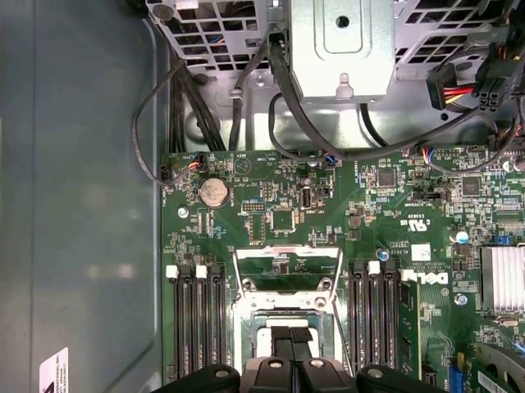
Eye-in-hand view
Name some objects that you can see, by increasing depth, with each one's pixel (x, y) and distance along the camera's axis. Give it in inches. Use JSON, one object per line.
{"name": "black cable", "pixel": [277, 60], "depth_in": 6.4}
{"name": "black power connector", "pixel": [442, 77], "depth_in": 7.4}
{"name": "perforated metal drive cage", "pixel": [217, 38], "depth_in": 7.8}
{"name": "silver heat sink", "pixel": [503, 268], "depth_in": 8.4}
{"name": "black memory slot", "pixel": [359, 279], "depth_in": 8.4}
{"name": "black cable", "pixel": [259, 56], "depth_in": 8.5}
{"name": "black cable", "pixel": [513, 132], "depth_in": 8.5}
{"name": "black memory slot", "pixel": [391, 281], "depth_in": 8.7}
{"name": "black memory slot", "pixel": [375, 282], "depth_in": 8.7}
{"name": "black memory slot", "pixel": [352, 297], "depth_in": 8.9}
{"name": "black cable", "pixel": [179, 65], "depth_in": 8.9}
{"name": "green motherboard", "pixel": [401, 242], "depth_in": 8.9}
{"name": "black memory slot", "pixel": [217, 288], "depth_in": 9.0}
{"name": "black memory slot", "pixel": [177, 285], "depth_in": 9.1}
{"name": "black memory slot", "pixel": [207, 345], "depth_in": 9.1}
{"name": "black memory slot", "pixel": [192, 309], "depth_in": 9.1}
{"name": "black memory slot", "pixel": [185, 295], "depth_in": 9.1}
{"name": "black memory slot", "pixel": [200, 327], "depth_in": 9.1}
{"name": "black cable", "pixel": [364, 112], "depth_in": 9.2}

